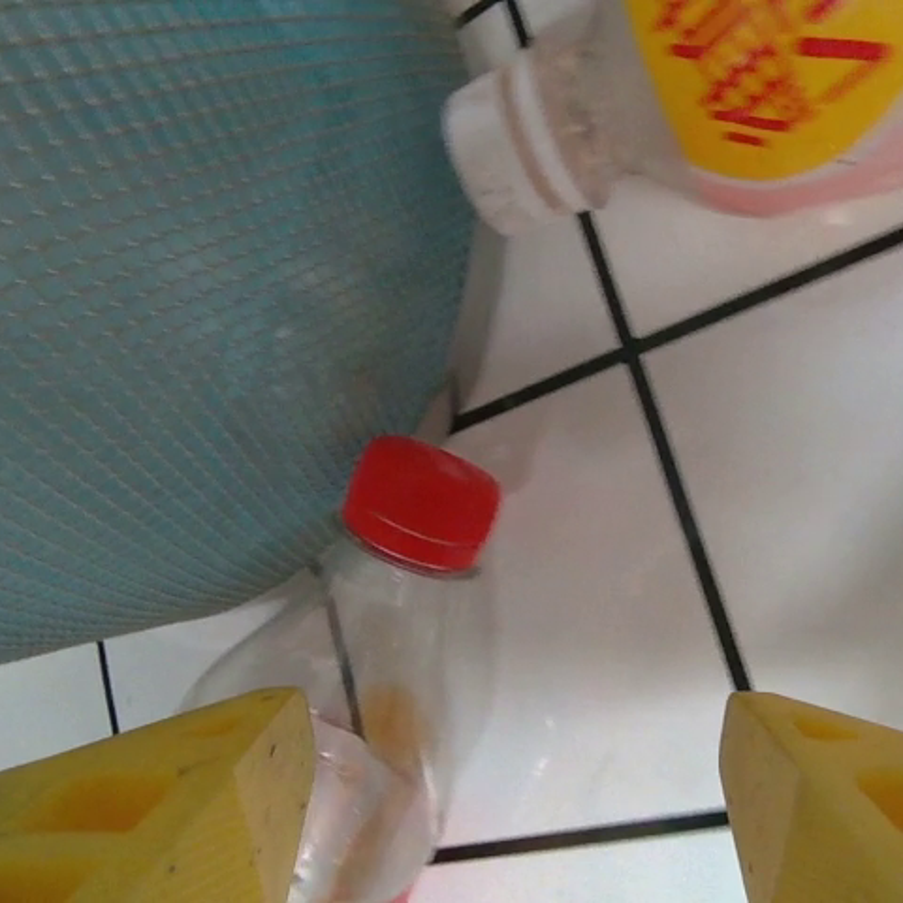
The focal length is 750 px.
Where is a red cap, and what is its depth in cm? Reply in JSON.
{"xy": [422, 506], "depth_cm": 14.2}
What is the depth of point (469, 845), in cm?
18.0
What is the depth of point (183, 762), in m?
0.07
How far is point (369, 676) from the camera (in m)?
0.20
